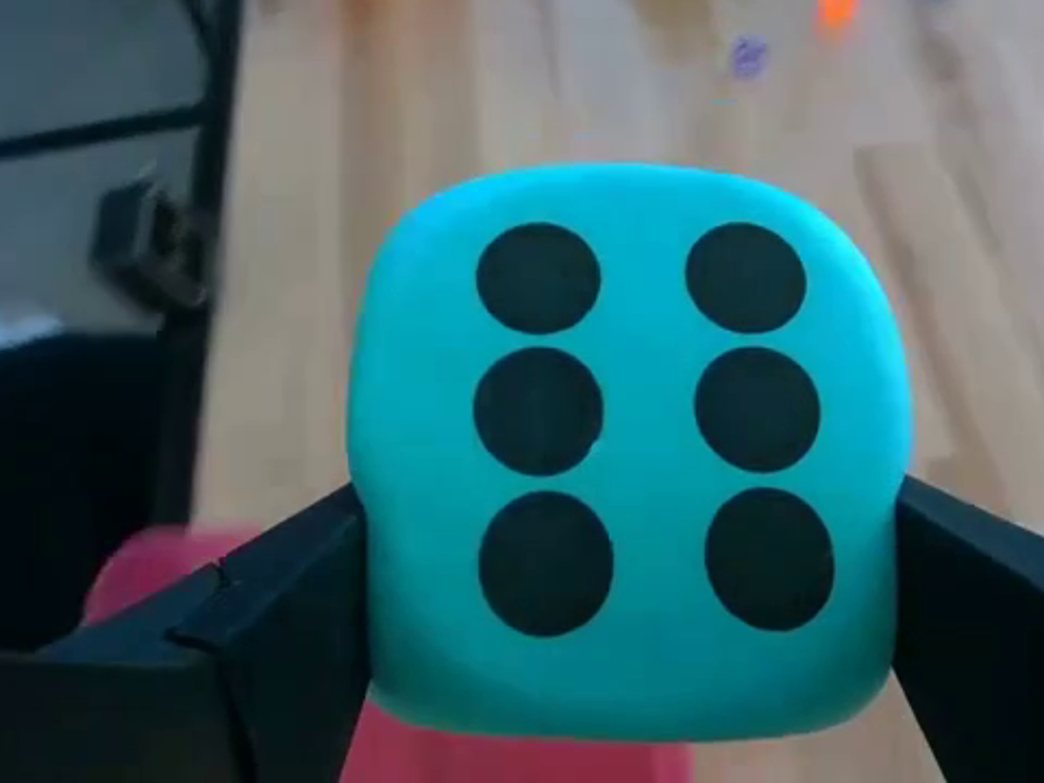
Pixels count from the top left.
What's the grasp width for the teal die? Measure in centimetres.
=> 7.3
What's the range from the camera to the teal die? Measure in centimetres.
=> 9.1
